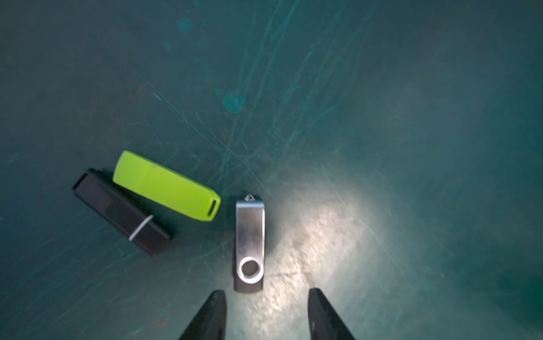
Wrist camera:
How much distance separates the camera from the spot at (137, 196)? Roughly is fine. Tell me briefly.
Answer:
Roughly 0.11m.
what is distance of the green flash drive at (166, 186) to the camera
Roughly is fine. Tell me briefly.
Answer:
Maybe 0.11m.
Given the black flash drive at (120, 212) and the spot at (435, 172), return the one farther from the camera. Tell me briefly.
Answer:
Looks like the spot at (435, 172).
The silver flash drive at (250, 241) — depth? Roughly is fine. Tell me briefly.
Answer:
The silver flash drive at (250, 241) sits about 0.12m away.
